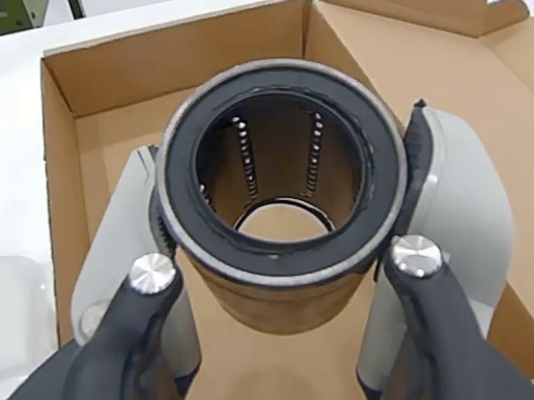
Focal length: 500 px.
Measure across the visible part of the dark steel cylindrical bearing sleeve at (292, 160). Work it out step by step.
True size ~ 5.4 cm
Opposite edges: (208, 283), (350, 78)
Size in pixels = sqrt((350 - 208)**2 + (283 - 78)**2) = 249 px
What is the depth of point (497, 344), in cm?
25.6
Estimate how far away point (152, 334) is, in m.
0.080
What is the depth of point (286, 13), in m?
0.409
